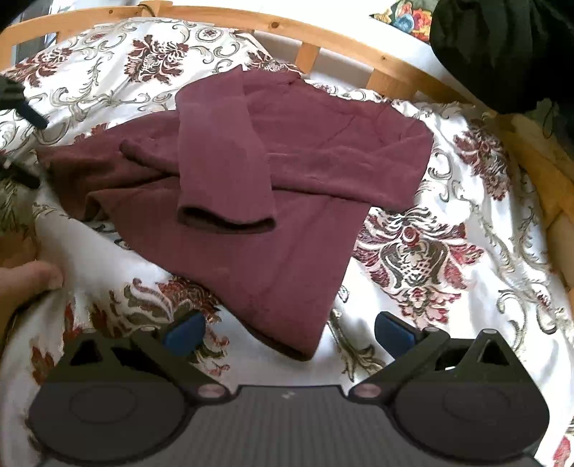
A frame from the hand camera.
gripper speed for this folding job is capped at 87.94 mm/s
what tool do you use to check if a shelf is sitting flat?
a spirit level

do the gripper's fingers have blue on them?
yes, there are blue pads on the gripper's tips.

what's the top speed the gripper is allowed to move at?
it's capped at 87.94 mm/s.

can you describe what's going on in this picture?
a maroon long-sleeved garment is lying partly folded on a white patterned fabric surface with a curved wooden frame behind it. a black gripper with blue pads is at the bottom of the view, and part of someone's bare skin shows at the left edge. some dark cloth hangs at the upper right.

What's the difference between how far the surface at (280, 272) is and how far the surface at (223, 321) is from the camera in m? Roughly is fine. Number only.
0.04

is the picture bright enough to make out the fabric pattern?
yes, the light is good and the pattern shows up clearly.

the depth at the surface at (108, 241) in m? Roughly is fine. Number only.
0.16

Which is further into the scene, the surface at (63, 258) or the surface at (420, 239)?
surface at (420, 239)

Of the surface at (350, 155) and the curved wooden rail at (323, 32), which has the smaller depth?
surface at (350, 155)

